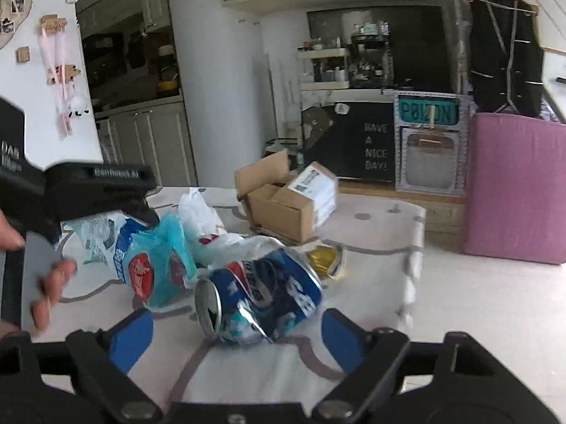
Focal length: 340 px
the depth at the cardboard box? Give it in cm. Maybe 39.4 cm.
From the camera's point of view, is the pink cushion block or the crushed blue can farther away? The pink cushion block is the more distant one.
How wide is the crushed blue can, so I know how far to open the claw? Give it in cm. Approximately 10.5 cm.
